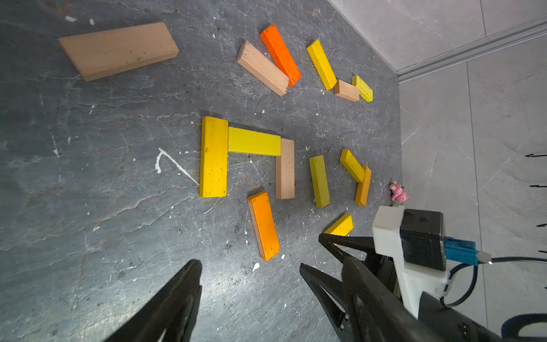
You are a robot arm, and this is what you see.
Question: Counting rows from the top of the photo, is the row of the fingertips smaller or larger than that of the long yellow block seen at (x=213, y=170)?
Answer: The row number is larger for the fingertips.

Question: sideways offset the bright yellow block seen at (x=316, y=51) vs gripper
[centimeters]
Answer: Best guess: 8.6 cm right.

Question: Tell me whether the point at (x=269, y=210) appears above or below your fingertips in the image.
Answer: In the image, the point at (x=269, y=210) is above the fingertips.

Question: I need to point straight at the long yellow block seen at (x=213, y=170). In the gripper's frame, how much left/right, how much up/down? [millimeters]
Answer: In the end effector's frame, pointing the fingers straight at the long yellow block seen at (x=213, y=170) calls for a shift of 69 mm left and 20 mm down.

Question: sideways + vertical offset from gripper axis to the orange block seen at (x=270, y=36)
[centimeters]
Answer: The sideways and vertical offset from the gripper's axis to the orange block seen at (x=270, y=36) is 0.2 cm left and 11.9 cm up.

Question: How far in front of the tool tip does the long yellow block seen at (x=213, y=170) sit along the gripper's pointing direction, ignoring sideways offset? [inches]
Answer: The long yellow block seen at (x=213, y=170) is 5.4 in ahead.

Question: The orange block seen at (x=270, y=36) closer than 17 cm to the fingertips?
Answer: No.

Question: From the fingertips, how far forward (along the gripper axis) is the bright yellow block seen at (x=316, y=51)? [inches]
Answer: Something like 14.2 in.

